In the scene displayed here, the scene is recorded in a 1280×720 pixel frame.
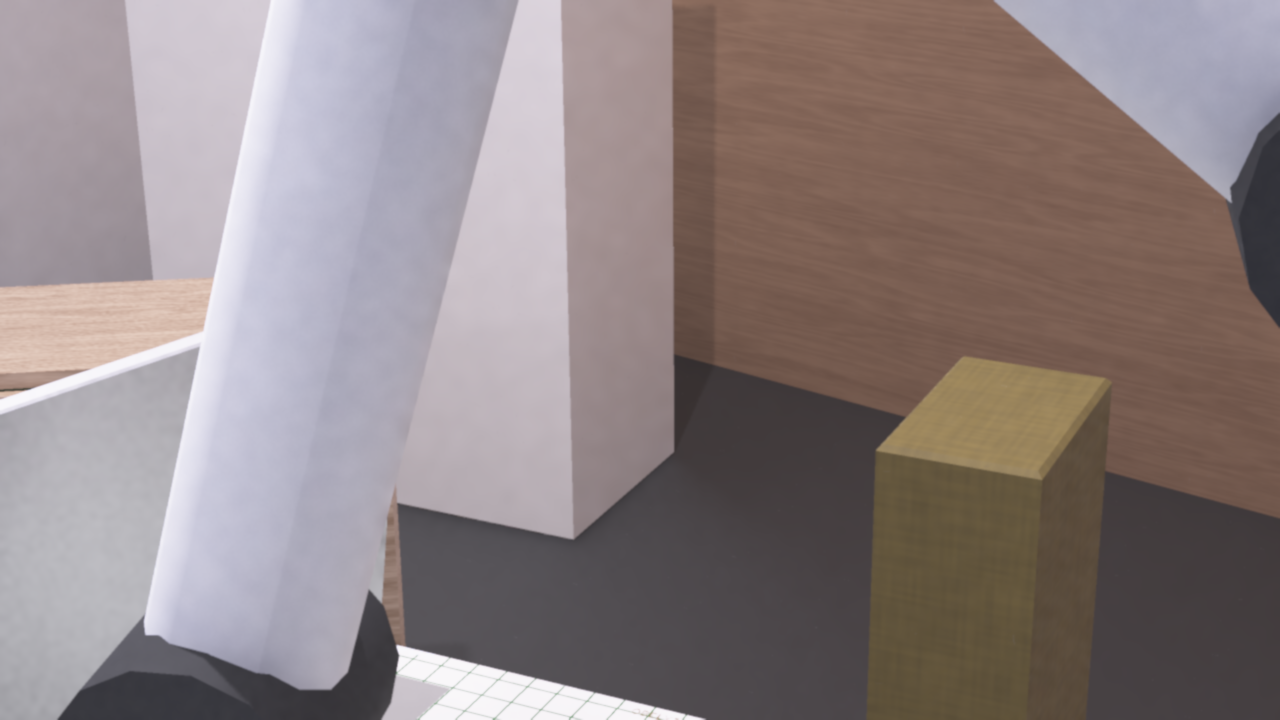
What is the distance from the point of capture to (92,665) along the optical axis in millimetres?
791

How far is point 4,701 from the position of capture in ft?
2.50

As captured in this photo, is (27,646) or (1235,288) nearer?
(27,646)

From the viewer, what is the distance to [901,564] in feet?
4.50

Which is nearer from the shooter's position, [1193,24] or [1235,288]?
[1193,24]

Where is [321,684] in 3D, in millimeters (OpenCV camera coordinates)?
(-96, 98, 623)

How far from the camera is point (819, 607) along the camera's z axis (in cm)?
266.9

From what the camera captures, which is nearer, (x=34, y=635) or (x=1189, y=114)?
(x=1189, y=114)

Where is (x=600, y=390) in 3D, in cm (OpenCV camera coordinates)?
(-5.5, 4.2, 285.9)

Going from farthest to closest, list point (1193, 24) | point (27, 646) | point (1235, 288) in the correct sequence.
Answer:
point (1235, 288), point (27, 646), point (1193, 24)

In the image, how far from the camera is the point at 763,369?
341.1 cm

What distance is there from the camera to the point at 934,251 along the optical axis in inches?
123.34

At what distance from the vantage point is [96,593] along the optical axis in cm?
77.8

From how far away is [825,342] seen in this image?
3.31 meters

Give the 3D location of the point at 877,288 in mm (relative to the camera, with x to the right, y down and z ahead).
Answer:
(370, -111, 3219)

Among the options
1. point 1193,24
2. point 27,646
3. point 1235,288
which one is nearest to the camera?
point 1193,24

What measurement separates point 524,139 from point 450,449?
18.95 inches

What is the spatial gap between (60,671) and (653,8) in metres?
2.15

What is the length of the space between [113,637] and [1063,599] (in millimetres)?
801

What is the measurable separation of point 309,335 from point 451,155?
63 mm

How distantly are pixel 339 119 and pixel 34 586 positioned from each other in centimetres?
29.6

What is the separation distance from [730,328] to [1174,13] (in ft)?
9.61

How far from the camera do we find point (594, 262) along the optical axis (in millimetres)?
2781
